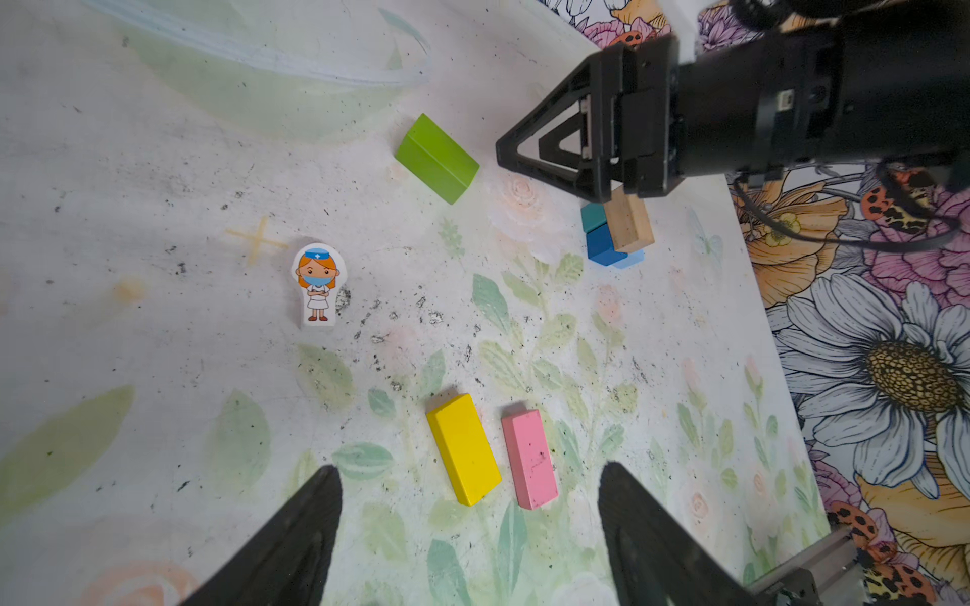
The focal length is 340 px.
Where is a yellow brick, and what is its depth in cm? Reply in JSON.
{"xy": [452, 419], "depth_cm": 22.9}
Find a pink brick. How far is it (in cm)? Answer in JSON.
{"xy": [537, 491], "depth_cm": 24.9}
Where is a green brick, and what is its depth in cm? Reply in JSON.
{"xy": [432, 156], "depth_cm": 26.7}
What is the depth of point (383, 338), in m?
0.235
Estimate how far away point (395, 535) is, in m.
0.206
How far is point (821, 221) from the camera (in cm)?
63.3
